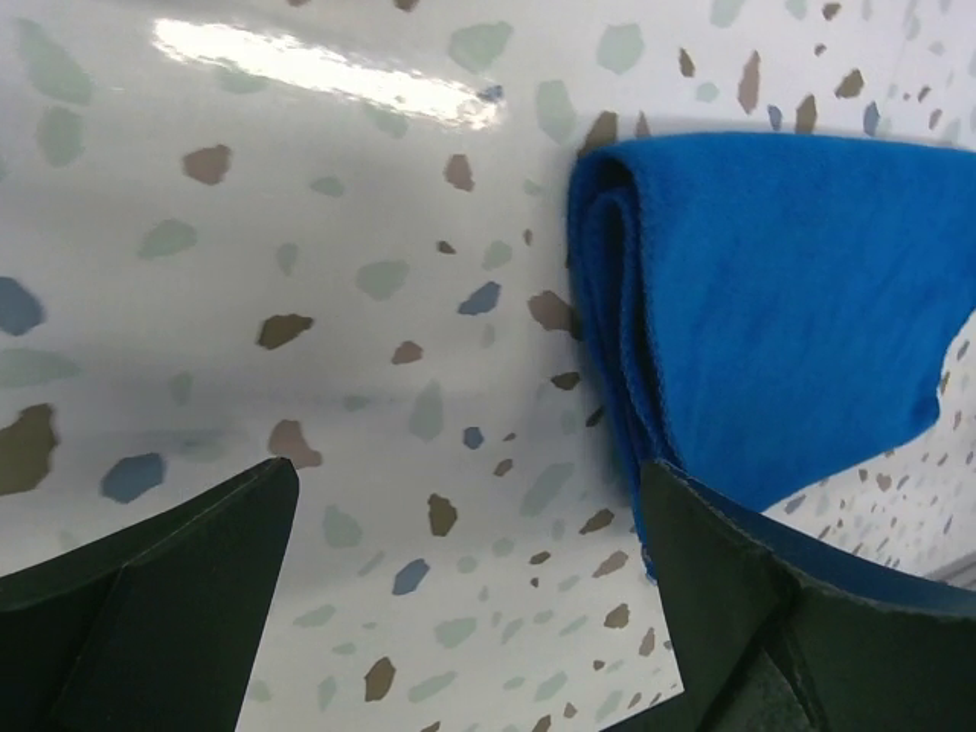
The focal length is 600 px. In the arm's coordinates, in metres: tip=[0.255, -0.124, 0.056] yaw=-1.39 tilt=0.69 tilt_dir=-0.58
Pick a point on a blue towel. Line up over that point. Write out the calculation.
Blue towel: pixel (773, 285)
Going straight down, the gripper lands at: (394, 401)
Offset right in the picture ≈ 0.163 m
Offset up in the picture ≈ 0.023 m
Picture right, in the arm's axes = (cos(yaw), sin(yaw)) = (cos(-1.39), sin(-1.39)) = (0.180, -0.984)
Picture up, in the arm's axes = (-sin(yaw), cos(yaw)) = (0.984, 0.180)
Move = offset right * picture right + offset up * picture up = 0.163 * (0.180, -0.984) + 0.023 * (0.984, 0.180) = (0.052, -0.156) m
Target = tip + move = (0.255, -0.124) + (0.052, -0.156) = (0.307, -0.280) m
Length of the move = sqrt(0.052^2 + (-0.156)^2) = 0.164 m
Lined up before moving (within 0.02 m)? 0.164 >= 0.02, so no
